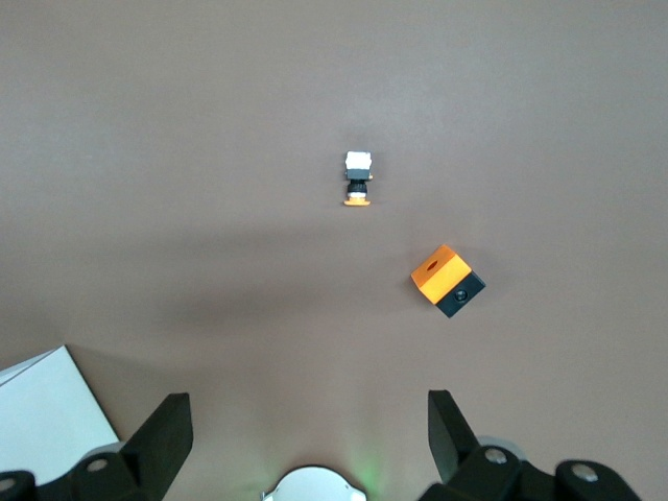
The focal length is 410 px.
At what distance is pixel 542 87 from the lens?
1.872ft

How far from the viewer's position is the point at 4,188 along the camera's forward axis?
615mm

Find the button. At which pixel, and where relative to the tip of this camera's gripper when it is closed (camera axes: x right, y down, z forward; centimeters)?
[446,281], offset (16.3, -1.9, 39.5)

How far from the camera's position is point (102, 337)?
2.182 ft

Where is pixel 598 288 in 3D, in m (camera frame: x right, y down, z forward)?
(0.415, 0.058, 0.634)

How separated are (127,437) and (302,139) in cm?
59.7

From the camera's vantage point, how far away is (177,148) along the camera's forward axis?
0.60 meters

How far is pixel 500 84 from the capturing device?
571 millimetres

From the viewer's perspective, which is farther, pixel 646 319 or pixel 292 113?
pixel 646 319

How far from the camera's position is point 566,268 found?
2.059 feet

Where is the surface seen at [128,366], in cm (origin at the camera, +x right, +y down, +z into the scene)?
(-35.0, 19.3, 67.6)

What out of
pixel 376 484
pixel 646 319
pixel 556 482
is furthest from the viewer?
pixel 376 484

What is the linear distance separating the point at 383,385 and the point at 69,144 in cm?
62.0

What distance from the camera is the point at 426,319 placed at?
64.9cm

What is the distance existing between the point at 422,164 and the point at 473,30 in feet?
0.63

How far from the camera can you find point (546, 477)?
0.10 m

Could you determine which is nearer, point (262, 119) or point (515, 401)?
point (262, 119)

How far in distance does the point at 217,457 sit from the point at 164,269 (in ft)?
1.15
